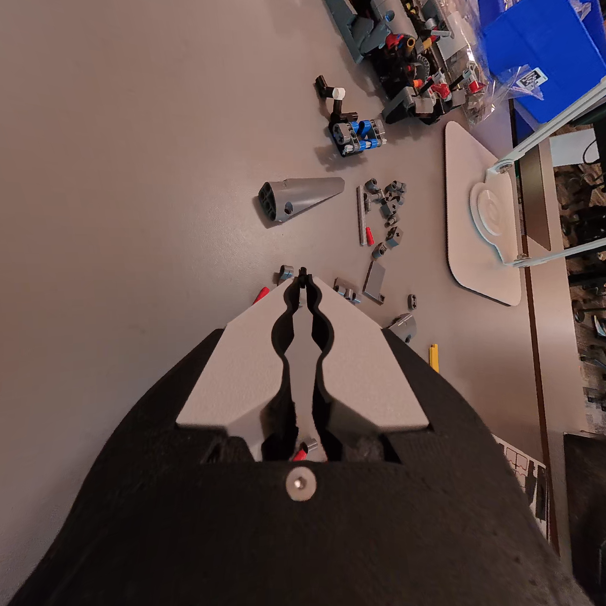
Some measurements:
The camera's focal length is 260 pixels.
Compute the depth of the thin grey axle near column 362, row 215 in camera coordinates.
Answer:
It's roughly 22.9 centimetres from the lens.
Could you estimate how far the large partly built model near column 410, row 57 is from the camera?
Answer:
It's 27.5 centimetres away.
Which one is more distant from the lens: the table near column 127, row 161 or the flat grey plate near column 374, row 282?
Answer:
The flat grey plate is the more distant one.
Give an estimate of the distance between the large partly built model near column 410, row 57 and the table near column 127, row 161.
Answer:
Best guess: 30.5 centimetres.
For this image, is the spot at pixel column 257, row 3 less than 10 centimetres away from the camera? Answer yes or no.
Answer:
no
